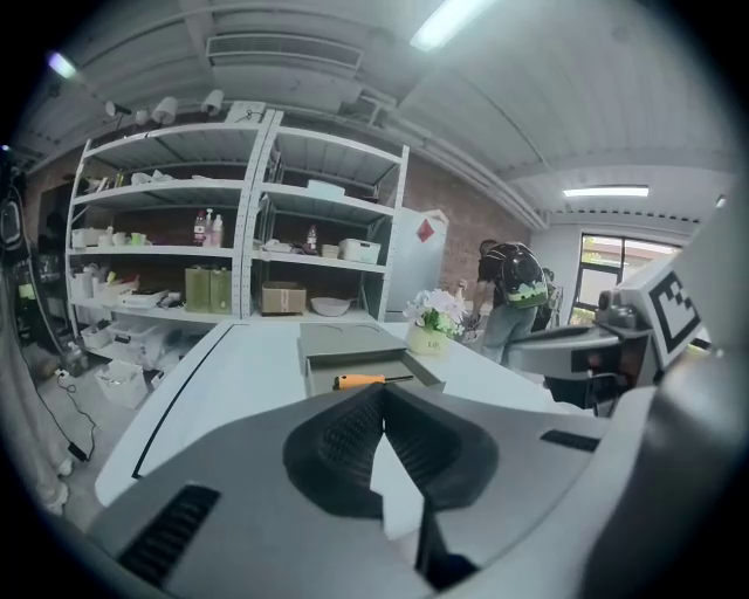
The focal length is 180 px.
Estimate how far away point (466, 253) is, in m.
2.48
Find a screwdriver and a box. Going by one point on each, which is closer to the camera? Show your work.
Screwdriver: at (344, 381), depth ≈ 29.1 cm
Box: at (282, 298), depth ≈ 105.6 cm
Depths: 29.1 < 105.6
Closer: screwdriver
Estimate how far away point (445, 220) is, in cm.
146.1
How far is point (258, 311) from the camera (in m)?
1.12
